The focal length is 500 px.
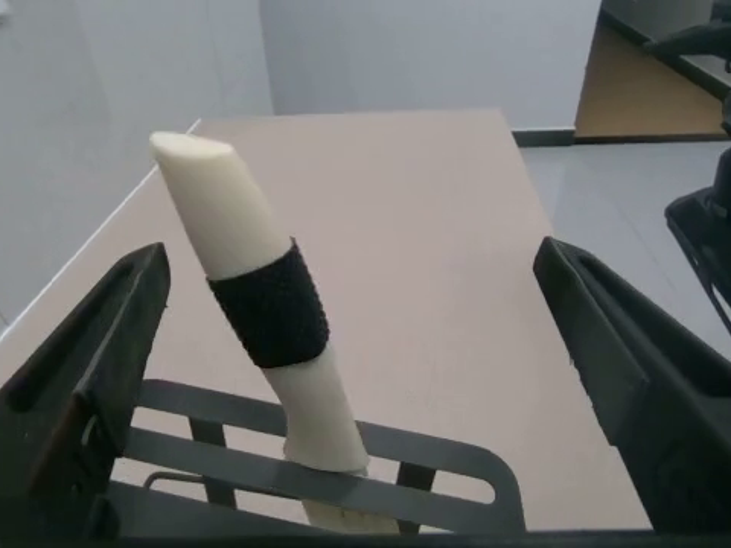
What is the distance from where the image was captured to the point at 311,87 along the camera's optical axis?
2.311 meters

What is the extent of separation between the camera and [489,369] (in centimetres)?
46.2

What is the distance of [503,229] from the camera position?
2.180ft

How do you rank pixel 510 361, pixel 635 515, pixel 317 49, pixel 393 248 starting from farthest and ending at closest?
1. pixel 317 49
2. pixel 393 248
3. pixel 510 361
4. pixel 635 515

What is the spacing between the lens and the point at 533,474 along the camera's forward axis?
1.231ft

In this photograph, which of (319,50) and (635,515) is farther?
(319,50)

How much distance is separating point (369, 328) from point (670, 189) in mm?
2228

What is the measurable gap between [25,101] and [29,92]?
1.5 cm

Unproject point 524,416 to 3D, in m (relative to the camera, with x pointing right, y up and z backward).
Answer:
(0.130, -0.118, -0.419)

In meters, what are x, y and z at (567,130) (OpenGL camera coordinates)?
(0.998, 0.715, -2.572)

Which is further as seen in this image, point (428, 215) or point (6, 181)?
point (428, 215)

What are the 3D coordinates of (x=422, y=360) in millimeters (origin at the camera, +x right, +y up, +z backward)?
(52, -81, -470)

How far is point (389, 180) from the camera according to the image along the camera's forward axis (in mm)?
790

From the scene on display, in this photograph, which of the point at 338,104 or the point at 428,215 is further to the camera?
the point at 338,104

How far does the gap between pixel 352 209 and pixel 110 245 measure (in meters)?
0.339

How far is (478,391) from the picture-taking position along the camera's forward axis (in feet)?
1.442

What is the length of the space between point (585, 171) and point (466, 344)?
2.224 meters

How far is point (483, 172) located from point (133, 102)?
56.9 centimetres

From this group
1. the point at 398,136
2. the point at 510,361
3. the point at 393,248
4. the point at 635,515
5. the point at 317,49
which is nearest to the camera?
the point at 635,515

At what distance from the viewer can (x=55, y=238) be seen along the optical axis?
0.586 m

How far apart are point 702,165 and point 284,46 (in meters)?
2.028

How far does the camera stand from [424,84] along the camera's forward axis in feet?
7.743

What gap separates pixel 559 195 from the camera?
7.295ft
